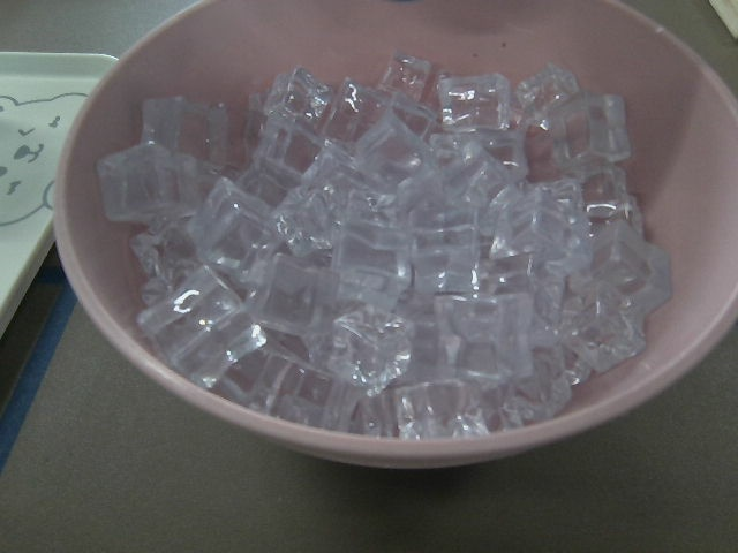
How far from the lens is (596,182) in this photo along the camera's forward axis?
19.7cm

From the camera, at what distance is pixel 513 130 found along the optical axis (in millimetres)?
220

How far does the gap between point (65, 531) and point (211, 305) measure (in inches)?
4.30

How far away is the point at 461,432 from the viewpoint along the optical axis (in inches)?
5.44

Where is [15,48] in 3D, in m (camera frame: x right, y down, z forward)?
(-0.236, -0.154, 0.355)

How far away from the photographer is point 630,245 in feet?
0.559

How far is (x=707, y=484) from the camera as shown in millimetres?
190

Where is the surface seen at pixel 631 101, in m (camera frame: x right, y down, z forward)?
(0.094, -0.064, 0.192)

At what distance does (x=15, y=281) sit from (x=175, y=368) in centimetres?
14.6

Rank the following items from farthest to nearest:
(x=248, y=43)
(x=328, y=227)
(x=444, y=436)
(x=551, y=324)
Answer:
(x=248, y=43) > (x=328, y=227) > (x=551, y=324) > (x=444, y=436)

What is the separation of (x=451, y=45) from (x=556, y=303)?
0.127 metres

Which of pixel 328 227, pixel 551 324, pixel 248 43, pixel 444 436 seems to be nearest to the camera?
pixel 444 436

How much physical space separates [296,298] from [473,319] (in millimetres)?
52

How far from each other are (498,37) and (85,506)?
0.240 metres

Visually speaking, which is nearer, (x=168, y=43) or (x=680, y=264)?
(x=680, y=264)

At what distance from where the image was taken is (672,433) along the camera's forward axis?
0.200 meters

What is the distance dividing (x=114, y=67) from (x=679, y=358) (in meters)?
0.195

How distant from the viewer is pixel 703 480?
0.624ft

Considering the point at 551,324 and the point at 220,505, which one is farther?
the point at 220,505

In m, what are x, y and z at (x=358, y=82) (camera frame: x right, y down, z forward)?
(-0.005, -0.088, 0.238)

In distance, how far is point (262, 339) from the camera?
14.8 cm

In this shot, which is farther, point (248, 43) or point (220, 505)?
point (248, 43)

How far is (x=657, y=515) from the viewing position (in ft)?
0.605
